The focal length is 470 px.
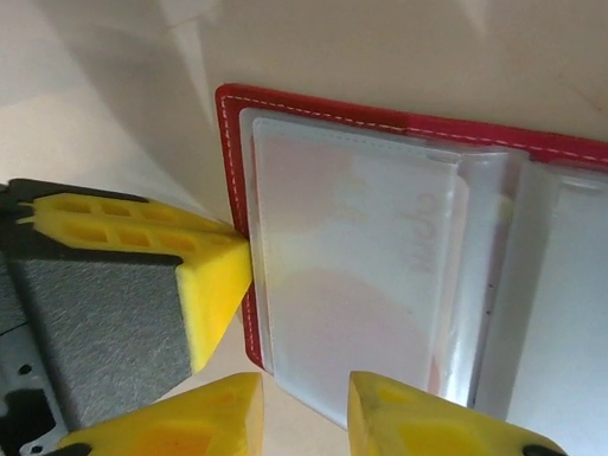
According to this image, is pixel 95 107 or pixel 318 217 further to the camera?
pixel 95 107

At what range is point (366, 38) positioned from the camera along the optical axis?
0.100 metres

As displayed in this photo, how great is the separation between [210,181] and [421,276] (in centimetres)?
7.9

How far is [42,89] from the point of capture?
203mm

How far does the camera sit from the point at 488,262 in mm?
95

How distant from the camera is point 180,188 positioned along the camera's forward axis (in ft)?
0.545

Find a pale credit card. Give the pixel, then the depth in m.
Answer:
(385, 252), 0.111 m

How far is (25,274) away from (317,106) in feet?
0.249

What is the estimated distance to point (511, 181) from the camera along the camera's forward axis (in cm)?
9.1

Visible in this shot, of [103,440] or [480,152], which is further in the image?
[480,152]

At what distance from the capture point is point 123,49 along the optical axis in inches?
6.06

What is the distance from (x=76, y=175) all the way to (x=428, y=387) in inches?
7.15

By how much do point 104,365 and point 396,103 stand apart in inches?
3.69

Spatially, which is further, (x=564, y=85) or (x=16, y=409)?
(x=16, y=409)

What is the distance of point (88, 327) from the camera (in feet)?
0.359

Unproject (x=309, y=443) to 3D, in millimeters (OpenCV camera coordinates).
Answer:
(2, 86, 184)

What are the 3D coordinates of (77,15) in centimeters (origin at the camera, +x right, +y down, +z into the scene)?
(-8.0, -7.5, 16.3)

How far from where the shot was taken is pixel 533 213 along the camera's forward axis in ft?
0.295
